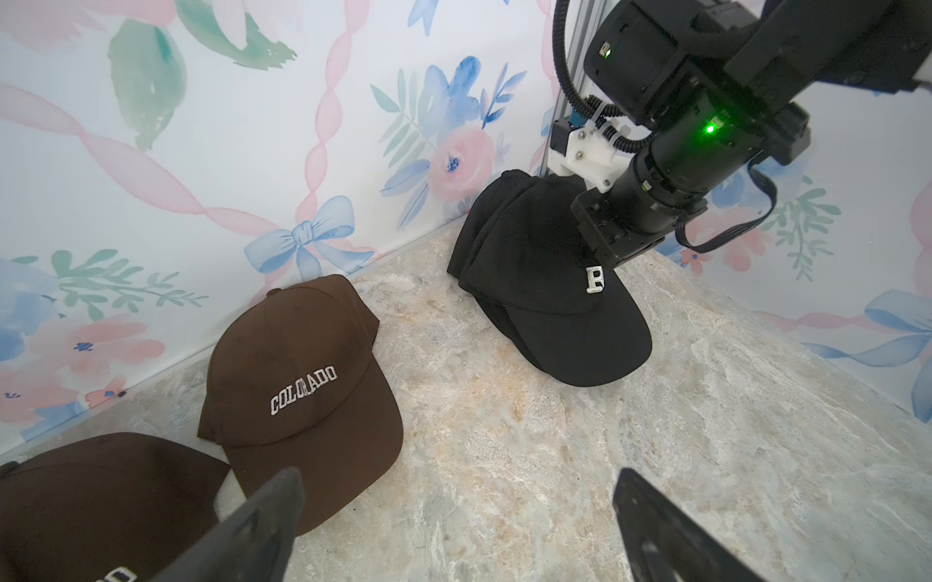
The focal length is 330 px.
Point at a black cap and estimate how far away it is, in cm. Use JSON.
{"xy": [561, 304], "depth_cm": 40.4}
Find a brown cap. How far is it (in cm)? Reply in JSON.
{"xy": [299, 403], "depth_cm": 31.6}
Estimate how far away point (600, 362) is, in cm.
39.5
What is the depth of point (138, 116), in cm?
27.0
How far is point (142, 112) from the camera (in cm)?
27.1
